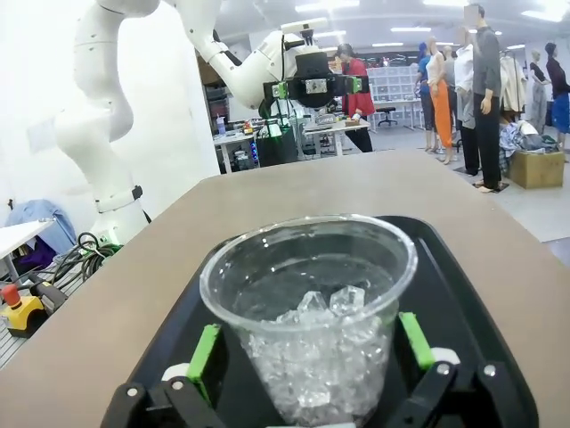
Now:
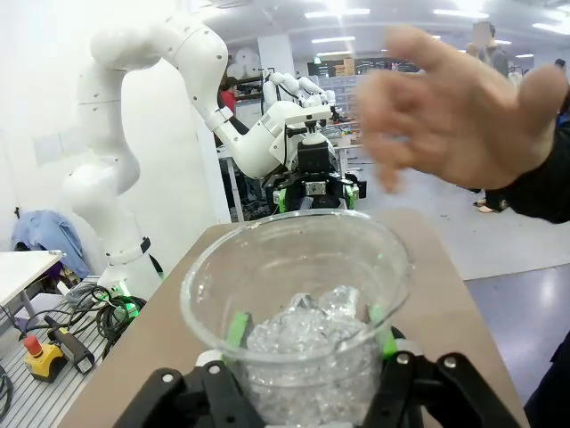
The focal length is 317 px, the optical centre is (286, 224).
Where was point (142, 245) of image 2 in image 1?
[134, 192]
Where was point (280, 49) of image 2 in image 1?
hidden
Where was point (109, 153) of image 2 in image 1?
[103, 96]
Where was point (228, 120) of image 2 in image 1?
[223, 52]
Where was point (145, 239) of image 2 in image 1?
[137, 187]
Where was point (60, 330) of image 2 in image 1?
[42, 283]
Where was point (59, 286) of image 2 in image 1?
hidden
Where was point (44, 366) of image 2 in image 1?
[21, 317]
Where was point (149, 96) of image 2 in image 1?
[143, 76]
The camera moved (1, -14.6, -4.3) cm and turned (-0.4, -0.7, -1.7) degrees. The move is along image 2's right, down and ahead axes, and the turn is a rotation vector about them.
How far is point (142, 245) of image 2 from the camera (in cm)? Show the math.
Same point in image 1: (134, 192)
Lens distortion: too large to triangulate
Depth by eye ≈ 75.4 cm
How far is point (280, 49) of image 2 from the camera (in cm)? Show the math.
Same point in image 1: hidden, so can't triangulate
Depth by eye ≈ 530.9 cm
